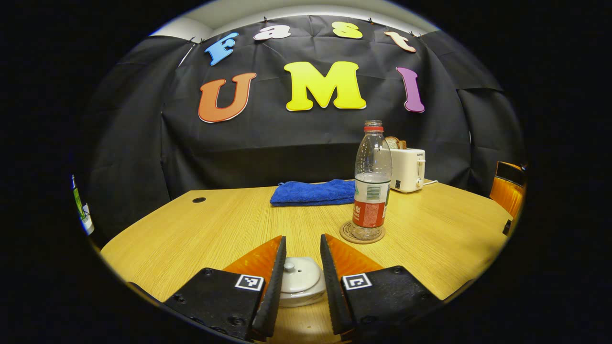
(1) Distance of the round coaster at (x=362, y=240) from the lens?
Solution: 0.227 m
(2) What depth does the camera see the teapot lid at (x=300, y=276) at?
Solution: 0.091 m
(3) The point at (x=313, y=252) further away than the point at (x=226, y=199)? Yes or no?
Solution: no
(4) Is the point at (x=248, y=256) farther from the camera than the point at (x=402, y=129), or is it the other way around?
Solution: the point at (x=402, y=129)
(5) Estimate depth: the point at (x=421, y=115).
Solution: 0.552 m
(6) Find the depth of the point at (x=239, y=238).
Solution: 0.250 m
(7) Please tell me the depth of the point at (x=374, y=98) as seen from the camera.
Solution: 0.552 m
